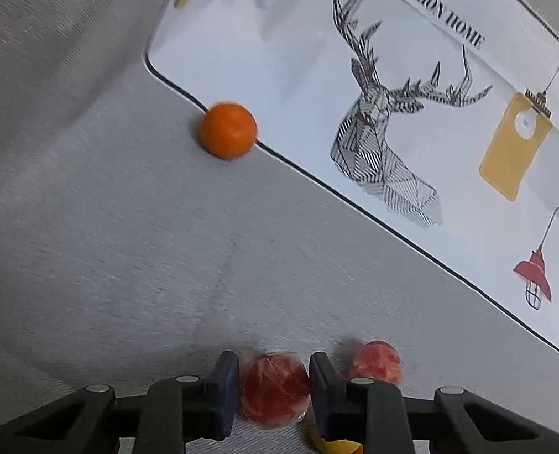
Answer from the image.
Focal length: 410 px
the spot at pixel x=367, y=82 depth (from camera): 362 mm
camera-to-spot at pixel x=154, y=178 distance: 224 mm
the spot at pixel x=407, y=319 depth from viewpoint: 269 mm
the spot at pixel x=447, y=433/the spot at pixel x=137, y=328 closer to camera: the spot at pixel x=447, y=433
the spot at pixel x=288, y=298 distance from viewpoint: 224 mm
distance the spot at pixel x=407, y=319 to the spot at pixel x=288, y=298: 97 mm
depth of the spot at pixel x=400, y=137: 366 mm
